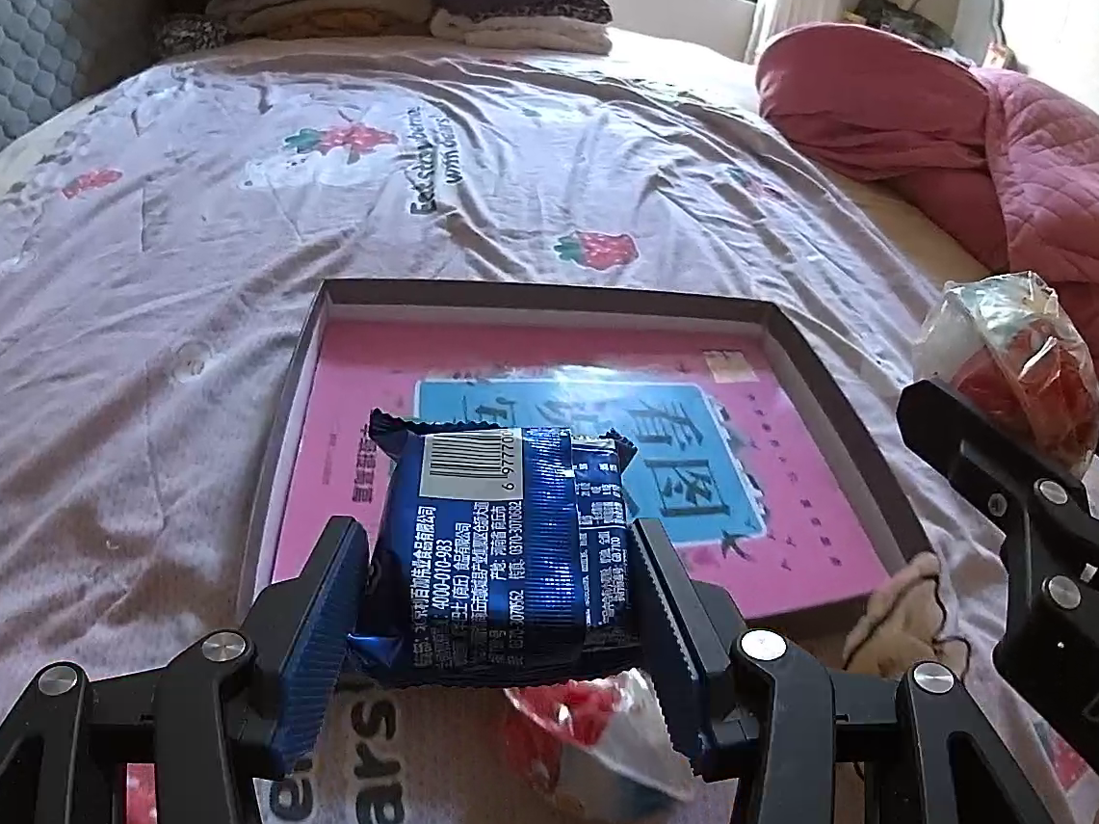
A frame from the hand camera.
How wide does the blue biscuit packet at (x=501, y=544) measure? A rough figure will do.
50 mm
Who's farther from the camera here, the shallow dark-rimmed box at (x=758, y=465) or the blue biscuit packet at (x=501, y=544)?
the shallow dark-rimmed box
